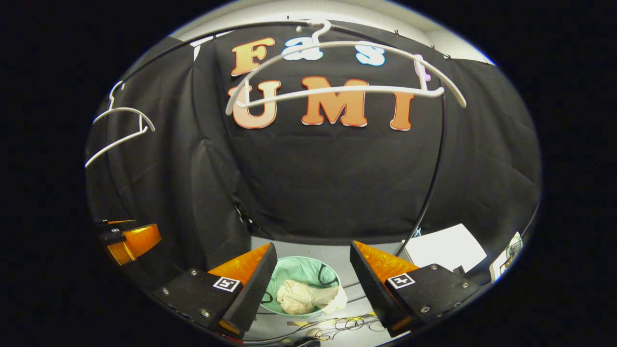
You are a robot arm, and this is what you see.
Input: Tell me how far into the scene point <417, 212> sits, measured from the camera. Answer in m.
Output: About 1.147 meters
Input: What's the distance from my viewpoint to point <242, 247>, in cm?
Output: About 114.9 centimeters
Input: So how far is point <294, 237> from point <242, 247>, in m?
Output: About 0.496 meters
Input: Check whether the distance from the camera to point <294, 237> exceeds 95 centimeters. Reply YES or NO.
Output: YES
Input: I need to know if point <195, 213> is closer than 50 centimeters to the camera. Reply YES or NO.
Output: NO
